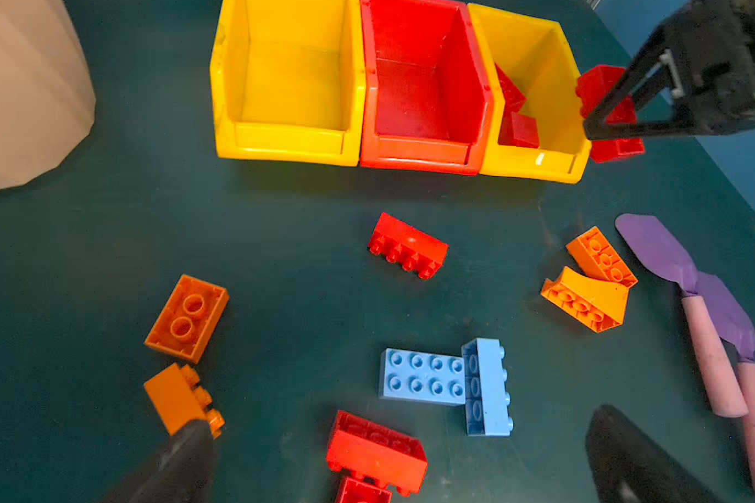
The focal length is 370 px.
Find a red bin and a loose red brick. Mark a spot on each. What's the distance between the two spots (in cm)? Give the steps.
Red bin: pixel (416, 156), depth: about 34.7 cm
Loose red brick: pixel (407, 246), depth: about 31.0 cm
Gap in the image plane: about 7.7 cm
Depth gap = 34.7 - 31.0 = 3.7 cm
Total distance = sqrt(gap in the image plane^2 + depth gap^2) = sqrt(7.7^2 + 3.7^2) = 8.5 cm
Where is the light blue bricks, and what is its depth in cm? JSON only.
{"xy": [421, 375], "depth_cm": 27.8}
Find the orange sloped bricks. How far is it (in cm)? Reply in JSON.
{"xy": [585, 298], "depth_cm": 32.9}
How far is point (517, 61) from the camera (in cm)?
45.7
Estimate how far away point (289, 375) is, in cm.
27.3
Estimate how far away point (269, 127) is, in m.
0.31
